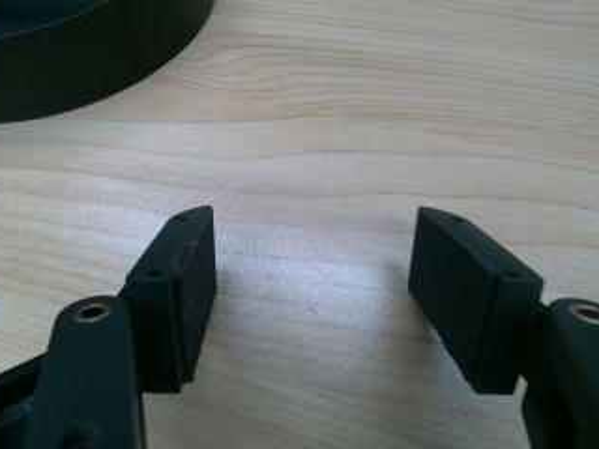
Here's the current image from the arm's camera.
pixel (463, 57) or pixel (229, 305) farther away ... Pixel (463, 57).
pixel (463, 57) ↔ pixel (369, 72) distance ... 0.038 m.
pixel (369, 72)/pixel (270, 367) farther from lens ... Pixel (369, 72).
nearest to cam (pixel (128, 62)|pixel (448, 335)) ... Pixel (448, 335).
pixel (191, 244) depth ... 0.077 m.
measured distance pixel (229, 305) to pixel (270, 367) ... 0.019 m.
